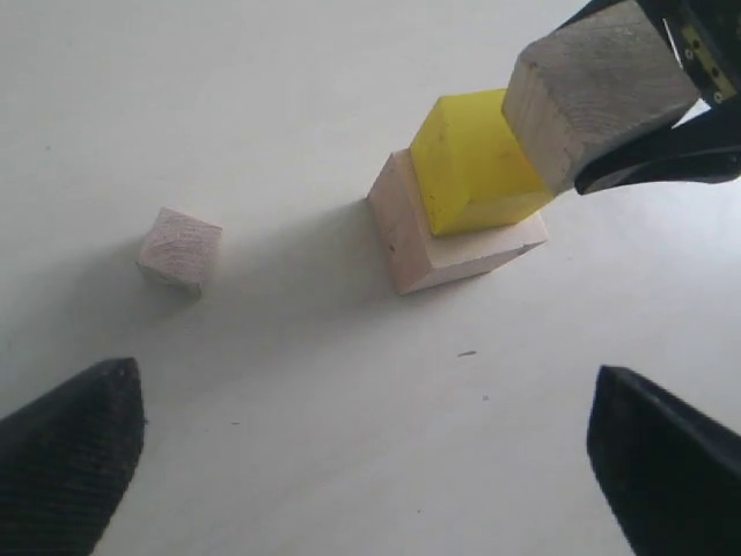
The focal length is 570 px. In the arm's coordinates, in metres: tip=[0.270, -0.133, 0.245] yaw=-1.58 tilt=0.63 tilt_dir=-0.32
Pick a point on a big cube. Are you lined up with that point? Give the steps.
Big cube: pixel (446, 232)
Spot straight below the gripper: (282, 396)
Error right in the image ≈ 0.084 m
Error up in the image ≈ 0.093 m
Image right, in the arm's axes = (cos(yaw), sin(yaw)) = (cos(-1.58), sin(-1.58)) = (-0.009, -1.000)
Image up, in the arm's axes = (-sin(yaw), cos(yaw)) = (1.000, -0.009)
Move = error right · image right + error up · image up = 0.084 · (-0.009, -1.000) + 0.093 · (1.000, -0.009) = (0.092, -0.085) m
New position = tip + move = (0.270, -0.133) + (0.092, -0.085) = (0.362, -0.218) m
Distance to move = √(0.092² + (-0.085)²) = 0.125 m
Lined up (within 0.02 m)? 0.125 ≥ 0.02, so no
